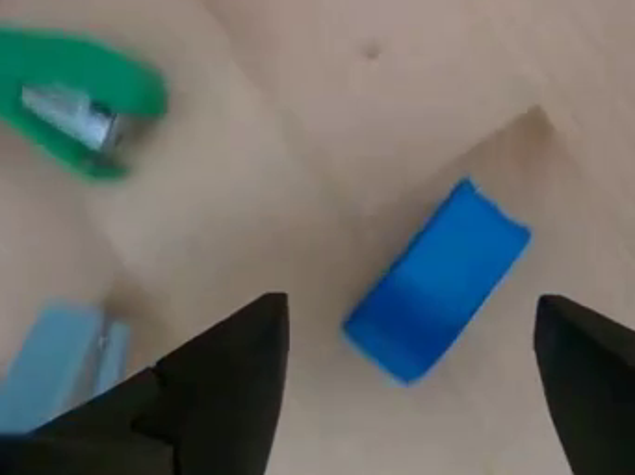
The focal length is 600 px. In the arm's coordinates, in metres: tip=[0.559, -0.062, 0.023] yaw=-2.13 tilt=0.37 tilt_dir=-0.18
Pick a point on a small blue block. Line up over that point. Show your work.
Small blue block: at (409, 320)
Going straight down, the gripper lands at: (410, 320)
Error right in the picture ≈ 0.000 m
Error up in the picture ≈ 0.000 m
Picture right, in the arm's axes = (cos(yaw), sin(yaw)) = (cos(-2.13), sin(-2.13)) = (-0.531, -0.848)
Picture up, in the arm's axes = (-sin(yaw), cos(yaw)) = (0.848, -0.531)
Move = error right × picture right + error up × picture up = 0.000 × (-0.531, -0.848) + 0.000 × (0.848, -0.531) = (0.000, 0.000) m
New position = tip + move = (0.559, -0.062) + (0.000, 0.000) = (0.559, -0.062) m
Distance to move = √(0.000² + 0.000²) = 0.000 m
Lined up before the move (within 0.02 m)? 0.000 < 0.02, so yes
